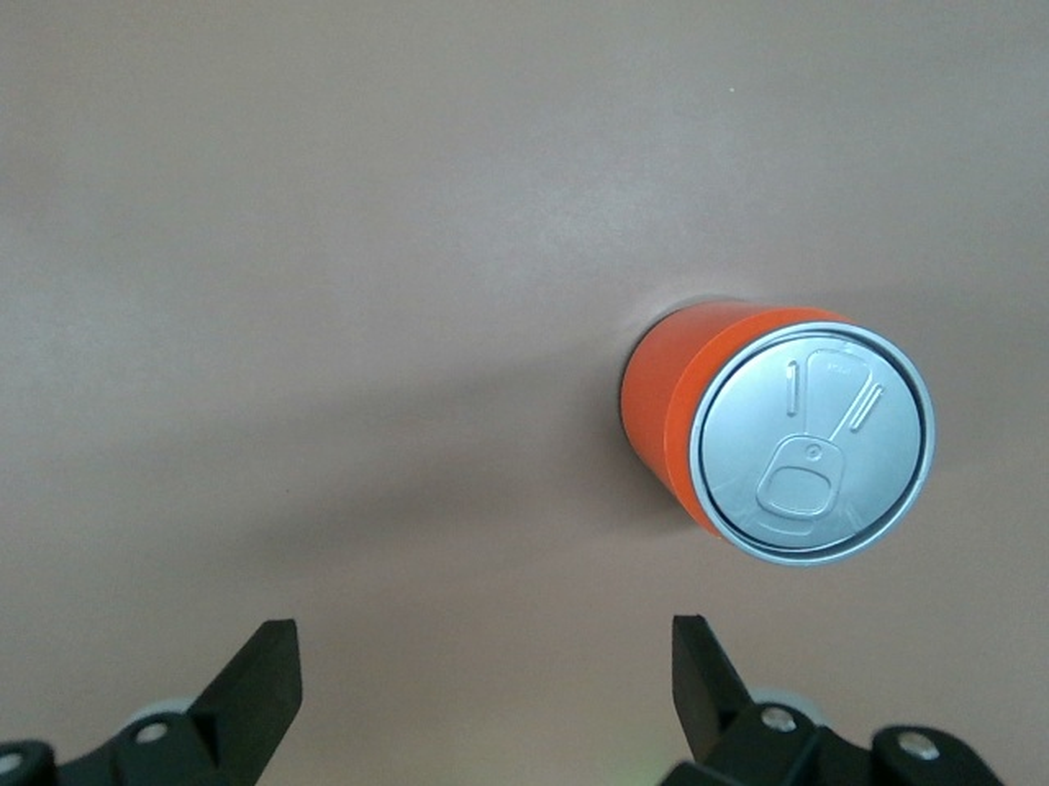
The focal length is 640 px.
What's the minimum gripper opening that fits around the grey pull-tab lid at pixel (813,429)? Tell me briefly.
Best guess: 6.5 inches.
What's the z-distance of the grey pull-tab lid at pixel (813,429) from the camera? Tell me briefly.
Close to 16.4 inches.
